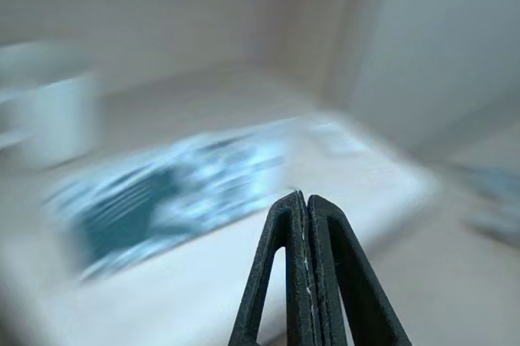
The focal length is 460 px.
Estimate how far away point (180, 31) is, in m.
0.602
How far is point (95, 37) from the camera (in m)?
0.531
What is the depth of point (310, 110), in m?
0.610
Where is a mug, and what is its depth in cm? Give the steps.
Pixel: (25, 112)
Edges: (15, 163), (33, 42)
Size in the image = √((33 - 15)² + (163 - 42)²) = 122 px
True size ≈ 11.8 cm
Distance from the camera = focal length × true size / size in the image = 460 × 11.8 / 122 = 44.5 cm
